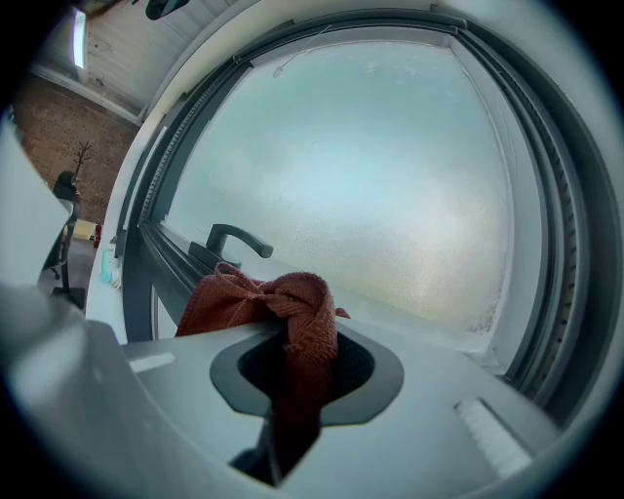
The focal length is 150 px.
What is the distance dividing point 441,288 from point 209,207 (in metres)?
0.394

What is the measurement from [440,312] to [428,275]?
4.2cm

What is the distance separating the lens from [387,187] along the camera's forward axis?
0.497 ft

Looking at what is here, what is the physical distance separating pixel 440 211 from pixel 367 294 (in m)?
0.121

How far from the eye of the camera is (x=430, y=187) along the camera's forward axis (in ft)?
0.439

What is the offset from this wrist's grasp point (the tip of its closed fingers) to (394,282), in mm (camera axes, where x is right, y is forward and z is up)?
(92, 30, 14)

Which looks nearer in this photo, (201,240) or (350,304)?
(350,304)

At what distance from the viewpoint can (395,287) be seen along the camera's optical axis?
0.445ft

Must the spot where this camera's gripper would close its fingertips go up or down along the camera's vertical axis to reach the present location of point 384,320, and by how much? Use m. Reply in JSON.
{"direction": "down", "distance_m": 0.025}

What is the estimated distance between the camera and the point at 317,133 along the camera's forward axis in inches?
7.77

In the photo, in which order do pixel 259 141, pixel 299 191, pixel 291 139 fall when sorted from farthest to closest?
pixel 259 141
pixel 291 139
pixel 299 191

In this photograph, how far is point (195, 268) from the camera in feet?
0.543

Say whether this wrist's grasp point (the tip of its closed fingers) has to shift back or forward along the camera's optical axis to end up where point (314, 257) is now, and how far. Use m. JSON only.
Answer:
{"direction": "forward", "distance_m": 0.064}

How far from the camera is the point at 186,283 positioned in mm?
143

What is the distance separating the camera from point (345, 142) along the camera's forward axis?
7.02 inches

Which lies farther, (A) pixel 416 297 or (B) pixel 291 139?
(B) pixel 291 139

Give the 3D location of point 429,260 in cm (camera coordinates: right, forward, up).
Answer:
(12.1, 12.7, -1.7)

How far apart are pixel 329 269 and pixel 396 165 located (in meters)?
0.149

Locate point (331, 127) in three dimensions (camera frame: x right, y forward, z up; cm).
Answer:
(3.0, 19.1, 17.9)

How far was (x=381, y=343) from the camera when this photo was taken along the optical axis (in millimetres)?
61

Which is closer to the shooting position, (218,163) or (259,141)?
(259,141)

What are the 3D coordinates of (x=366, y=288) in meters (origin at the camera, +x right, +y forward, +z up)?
(0.058, 0.146, -0.047)

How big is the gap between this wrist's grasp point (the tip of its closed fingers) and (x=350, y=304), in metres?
0.064

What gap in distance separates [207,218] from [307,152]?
231 mm

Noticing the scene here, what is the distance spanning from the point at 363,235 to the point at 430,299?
99mm

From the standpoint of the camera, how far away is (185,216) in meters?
0.307

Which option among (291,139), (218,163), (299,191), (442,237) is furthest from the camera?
(218,163)
